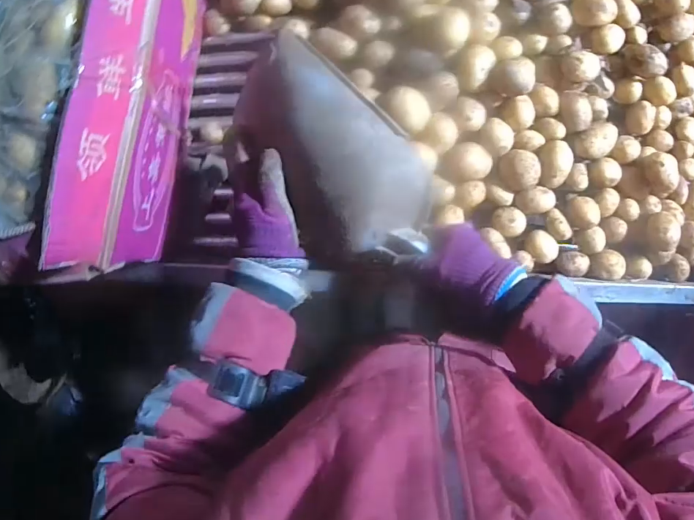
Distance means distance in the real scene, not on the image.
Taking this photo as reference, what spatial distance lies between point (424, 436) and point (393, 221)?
229 millimetres

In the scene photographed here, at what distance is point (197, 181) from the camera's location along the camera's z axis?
56.3 centimetres

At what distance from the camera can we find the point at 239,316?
38.4cm

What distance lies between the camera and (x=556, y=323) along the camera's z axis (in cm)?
33.8

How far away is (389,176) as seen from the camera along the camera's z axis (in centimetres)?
40.2

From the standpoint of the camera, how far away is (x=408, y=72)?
492 mm

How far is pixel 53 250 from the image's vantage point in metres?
0.323

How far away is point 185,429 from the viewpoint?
33.5 cm

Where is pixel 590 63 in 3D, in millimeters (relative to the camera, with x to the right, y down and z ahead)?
(279, -240, 442)

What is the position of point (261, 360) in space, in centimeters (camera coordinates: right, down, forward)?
(-7.7, 8.8, 39.0)

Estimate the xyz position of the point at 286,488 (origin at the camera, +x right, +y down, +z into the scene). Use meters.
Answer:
(-0.035, 0.119, 0.214)

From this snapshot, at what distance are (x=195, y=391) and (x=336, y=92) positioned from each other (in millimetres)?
286

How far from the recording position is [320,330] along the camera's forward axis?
1.237m

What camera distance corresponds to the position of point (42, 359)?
1269 millimetres
